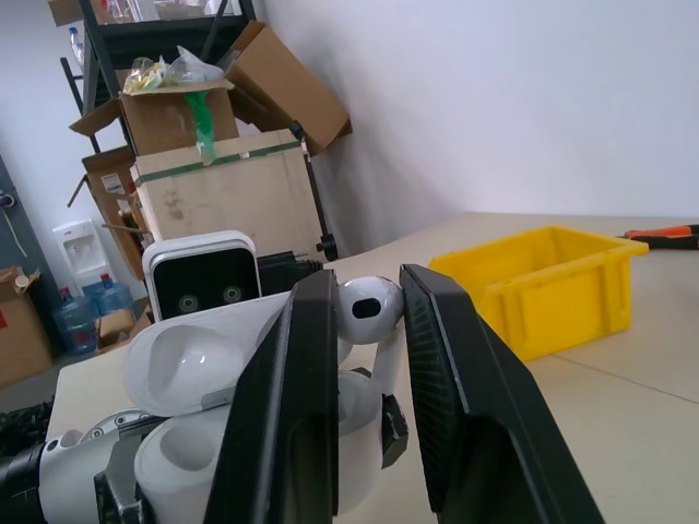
Looking at this photo, would you say the lid at (202, 354) is nearer to the camera than the point at (181, 253)?
=> yes
Looking at this photo, would you say the point at (190, 367) is nearer to the camera than the point at (256, 262)?
=> yes
Looking at this photo, would you say the point at (142, 176) is nearer to the camera than the point at (582, 261)?
=> no
